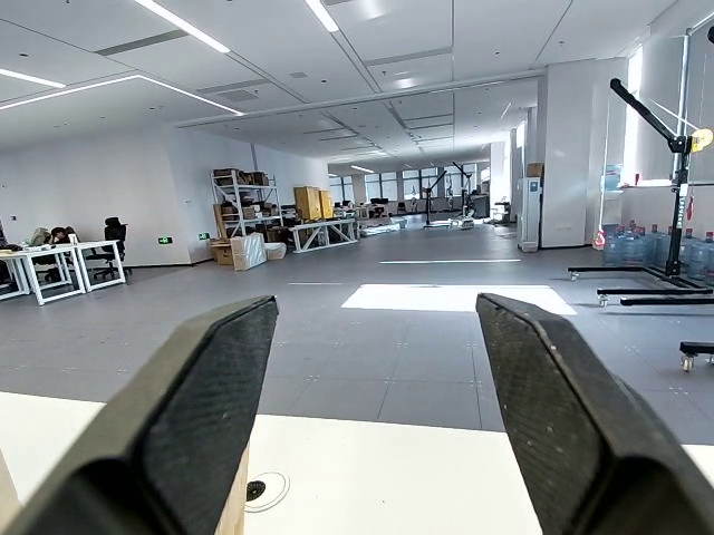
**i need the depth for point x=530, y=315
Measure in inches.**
Depth: 2.9in.

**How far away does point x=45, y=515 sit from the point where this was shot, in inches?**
About 1.9in from the camera.

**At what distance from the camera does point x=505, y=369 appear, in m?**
It's about 0.079m away.

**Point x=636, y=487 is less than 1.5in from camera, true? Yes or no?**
No.

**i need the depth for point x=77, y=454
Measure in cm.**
It's roughly 5.4cm from the lens.

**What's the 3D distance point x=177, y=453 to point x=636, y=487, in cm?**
Straight line: 7.8cm.

